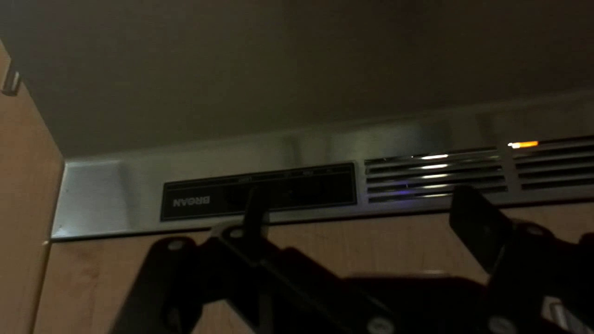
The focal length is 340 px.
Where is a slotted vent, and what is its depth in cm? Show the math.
Pixel: (417, 176)
Edges: (366, 181), (501, 169)
Size in pixels = sqrt((501 - 366)^2 + (181 - 169)^2) = 136 px
Physical size: about 8.0 cm
Distance = focal length * physical size / size in pixels = 340 * 8.0 / 136 = 20.0 cm
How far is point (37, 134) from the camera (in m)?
0.307
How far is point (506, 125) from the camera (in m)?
0.213
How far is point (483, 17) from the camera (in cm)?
17.9
